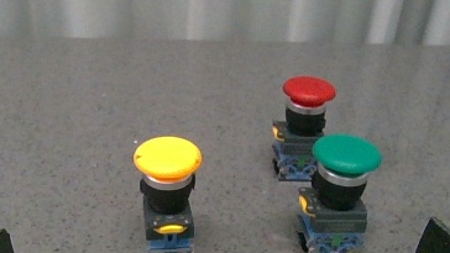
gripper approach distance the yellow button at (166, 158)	15.5 centimetres
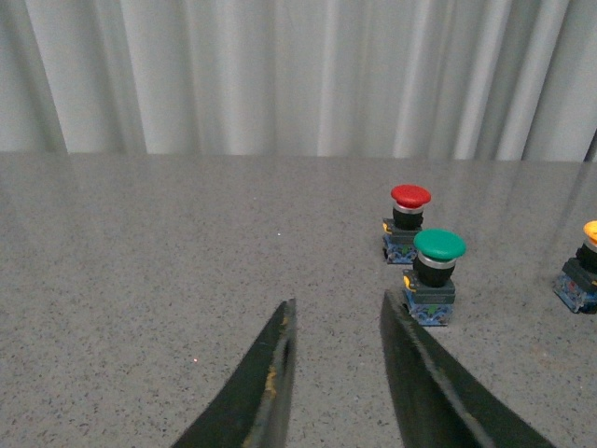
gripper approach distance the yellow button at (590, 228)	18.0 centimetres
